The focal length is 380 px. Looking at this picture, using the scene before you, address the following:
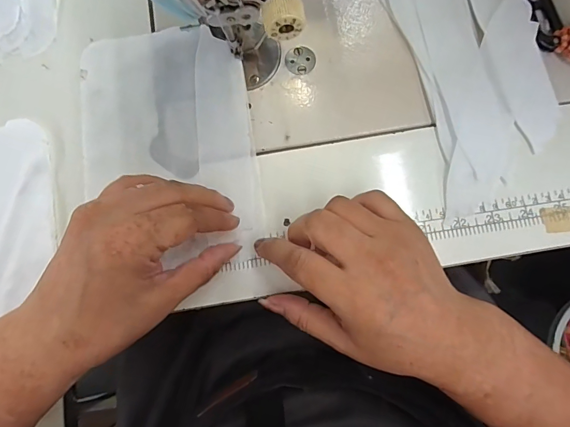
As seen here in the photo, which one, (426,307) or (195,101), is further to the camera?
(195,101)

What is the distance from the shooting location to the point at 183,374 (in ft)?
1.368

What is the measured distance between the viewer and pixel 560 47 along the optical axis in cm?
28.5

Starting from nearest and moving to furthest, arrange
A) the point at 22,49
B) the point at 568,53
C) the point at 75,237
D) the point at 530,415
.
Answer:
the point at 75,237 < the point at 530,415 < the point at 568,53 < the point at 22,49

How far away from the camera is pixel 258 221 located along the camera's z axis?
0.926 ft

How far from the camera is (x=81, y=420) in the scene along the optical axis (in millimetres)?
574

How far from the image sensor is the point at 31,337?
0.205 meters

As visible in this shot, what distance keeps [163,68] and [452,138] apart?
0.767 feet

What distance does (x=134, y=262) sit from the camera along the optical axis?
20.1 cm

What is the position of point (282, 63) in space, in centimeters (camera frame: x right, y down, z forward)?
(-0.1, -12.2, 30.8)

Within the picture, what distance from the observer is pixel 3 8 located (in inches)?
12.35

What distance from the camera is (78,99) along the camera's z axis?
31.0cm

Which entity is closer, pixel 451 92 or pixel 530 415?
pixel 530 415

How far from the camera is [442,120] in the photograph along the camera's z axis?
0.287 m

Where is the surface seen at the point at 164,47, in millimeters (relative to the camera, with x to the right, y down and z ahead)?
(-97, -135, 312)

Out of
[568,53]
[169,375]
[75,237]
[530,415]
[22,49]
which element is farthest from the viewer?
[169,375]

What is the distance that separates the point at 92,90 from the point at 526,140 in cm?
34.1

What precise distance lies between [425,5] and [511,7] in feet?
0.216

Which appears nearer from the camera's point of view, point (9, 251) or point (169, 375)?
point (9, 251)

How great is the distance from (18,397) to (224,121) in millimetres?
211

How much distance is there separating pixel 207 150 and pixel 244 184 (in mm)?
40

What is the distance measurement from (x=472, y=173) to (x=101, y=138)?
284mm

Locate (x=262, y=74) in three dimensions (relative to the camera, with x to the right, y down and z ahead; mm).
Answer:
(-17, -112, 307)
